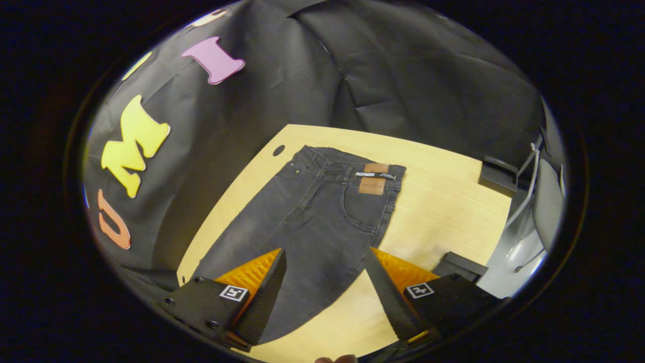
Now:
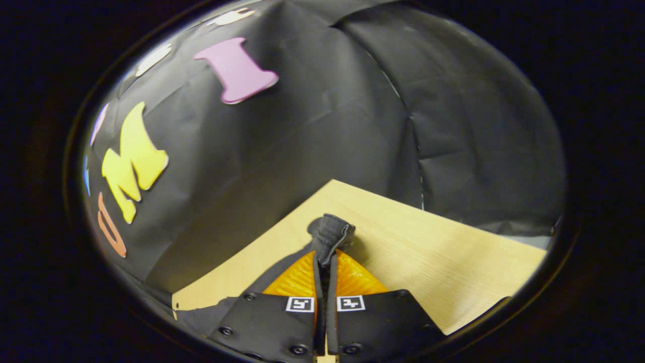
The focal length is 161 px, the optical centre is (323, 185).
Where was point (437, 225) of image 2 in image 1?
[344, 135]
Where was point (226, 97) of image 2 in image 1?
[210, 80]
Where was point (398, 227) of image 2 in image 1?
[324, 140]
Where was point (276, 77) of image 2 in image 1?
[244, 63]
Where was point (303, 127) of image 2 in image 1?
[264, 92]
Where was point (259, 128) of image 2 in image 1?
[235, 97]
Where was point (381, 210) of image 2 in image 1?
[316, 135]
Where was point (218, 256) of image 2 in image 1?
[212, 197]
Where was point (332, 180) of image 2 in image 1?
[288, 124]
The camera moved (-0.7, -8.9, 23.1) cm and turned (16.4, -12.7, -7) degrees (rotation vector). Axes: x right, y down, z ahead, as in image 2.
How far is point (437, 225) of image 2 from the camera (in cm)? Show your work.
In image 1: (344, 135)
Lens distortion: too large to triangulate
Depth by eye: about 19.4 cm
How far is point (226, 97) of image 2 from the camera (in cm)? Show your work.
In image 1: (210, 80)
Lens distortion: too large to triangulate
Depth by eye: about 29.7 cm
